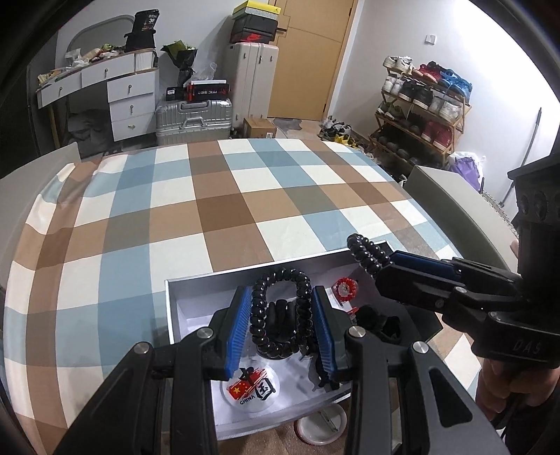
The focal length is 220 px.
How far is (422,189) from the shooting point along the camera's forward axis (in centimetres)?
42.1

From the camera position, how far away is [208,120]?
1102 millimetres

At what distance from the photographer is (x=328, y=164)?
41.0 centimetres

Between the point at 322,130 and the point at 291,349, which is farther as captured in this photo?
the point at 322,130

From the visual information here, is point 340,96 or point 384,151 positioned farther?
point 340,96

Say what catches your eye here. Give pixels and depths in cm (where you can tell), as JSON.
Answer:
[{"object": "round white lid", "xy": [320, 425]}, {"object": "round China badge", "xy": [254, 389], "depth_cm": 12.9}, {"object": "black spiral hair tie", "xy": [280, 315]}, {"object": "grey open box", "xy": [197, 280], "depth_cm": 12.7}, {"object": "shoe rack", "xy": [420, 105], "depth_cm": 97.0}, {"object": "suitcase", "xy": [194, 117], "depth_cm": 105.5}]

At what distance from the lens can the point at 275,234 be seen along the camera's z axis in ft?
0.826

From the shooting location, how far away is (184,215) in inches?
9.72

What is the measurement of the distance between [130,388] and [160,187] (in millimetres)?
293

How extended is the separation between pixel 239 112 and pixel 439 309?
1.601 m

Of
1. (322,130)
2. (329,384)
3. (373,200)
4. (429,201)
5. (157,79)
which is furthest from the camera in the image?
(322,130)

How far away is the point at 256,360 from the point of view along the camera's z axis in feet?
0.491

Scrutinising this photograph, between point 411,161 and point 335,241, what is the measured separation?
1401 millimetres

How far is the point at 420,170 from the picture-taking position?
1.365 feet

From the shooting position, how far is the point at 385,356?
0.201 feet

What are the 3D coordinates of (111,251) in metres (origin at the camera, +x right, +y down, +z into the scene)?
(-0.192, 0.013, 0.189)

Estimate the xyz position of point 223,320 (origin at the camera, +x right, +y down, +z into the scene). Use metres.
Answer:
(-0.025, 0.035, 0.087)

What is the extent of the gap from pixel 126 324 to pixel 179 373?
0.141 metres
